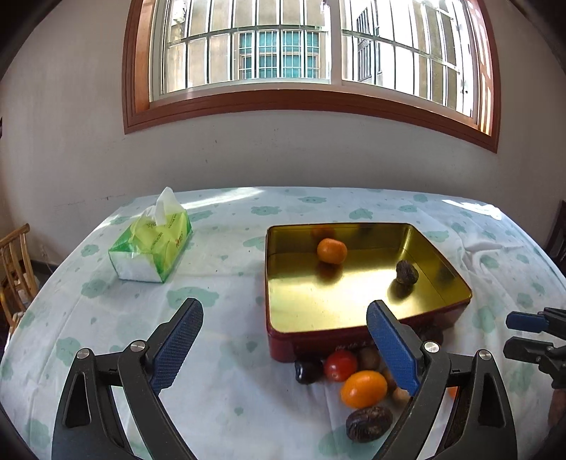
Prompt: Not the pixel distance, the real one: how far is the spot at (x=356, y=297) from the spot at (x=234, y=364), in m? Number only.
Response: 0.163

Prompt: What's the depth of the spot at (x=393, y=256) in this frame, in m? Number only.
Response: 0.323

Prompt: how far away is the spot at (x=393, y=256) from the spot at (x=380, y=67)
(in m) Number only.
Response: 0.851

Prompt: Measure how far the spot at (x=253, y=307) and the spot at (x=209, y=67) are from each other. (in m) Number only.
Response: 0.935

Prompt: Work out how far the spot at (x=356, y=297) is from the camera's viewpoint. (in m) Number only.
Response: 0.255

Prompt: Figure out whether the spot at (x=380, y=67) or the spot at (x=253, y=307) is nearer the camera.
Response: spot at (x=253, y=307)

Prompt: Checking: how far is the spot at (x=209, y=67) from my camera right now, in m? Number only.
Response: 0.651

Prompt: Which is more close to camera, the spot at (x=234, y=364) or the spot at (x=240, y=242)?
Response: spot at (x=234, y=364)

